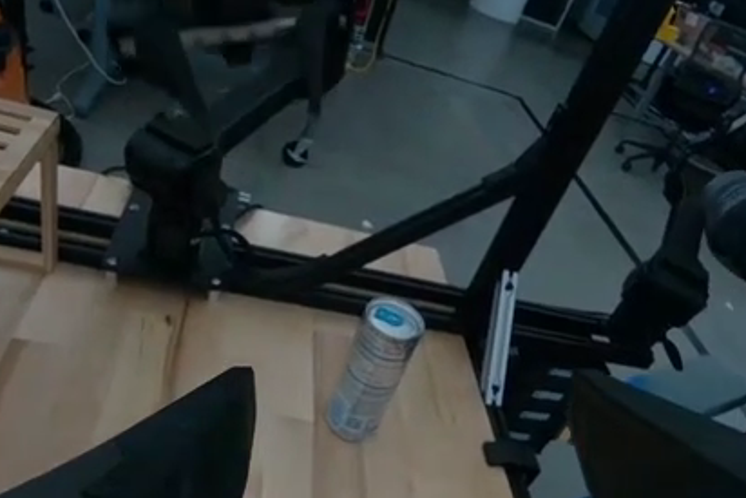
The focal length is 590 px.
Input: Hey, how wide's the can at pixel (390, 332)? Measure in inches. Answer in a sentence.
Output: For the can at pixel (390, 332), the width is 1.8 in.
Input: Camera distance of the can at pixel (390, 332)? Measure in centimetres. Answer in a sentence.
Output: In this image, the depth of the can at pixel (390, 332) is roughly 48.3 cm.
